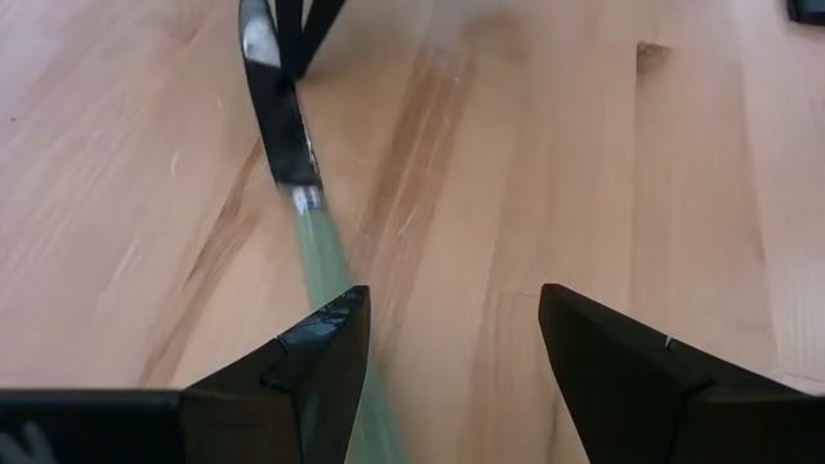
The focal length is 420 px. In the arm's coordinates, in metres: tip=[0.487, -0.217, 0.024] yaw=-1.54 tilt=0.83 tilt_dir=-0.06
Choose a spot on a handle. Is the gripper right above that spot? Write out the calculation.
Handle: at (316, 251)
Where the gripper would land: (443, 327)
Offset right in the image: about -0.041 m
Offset up in the image: about 0.024 m
Image right, in the arm's axes = (cos(yaw), sin(yaw)) = (cos(-1.54), sin(-1.54)) = (0.031, -1.000)
Image up, in the arm's axes = (-sin(yaw), cos(yaw)) = (1.000, 0.031)
Move = offset right * image right + offset up * image up = -0.041 * (0.031, -1.000) + 0.024 * (1.000, 0.031) = (0.023, 0.042) m
Goal = tip + move = (0.487, -0.217) + (0.023, 0.042) = (0.510, -0.175) m
Length of the move = sqrt(0.023^2 + 0.042^2) = 0.048 m
Lined up (within 0.02 m)? 0.048 >= 0.02, so no
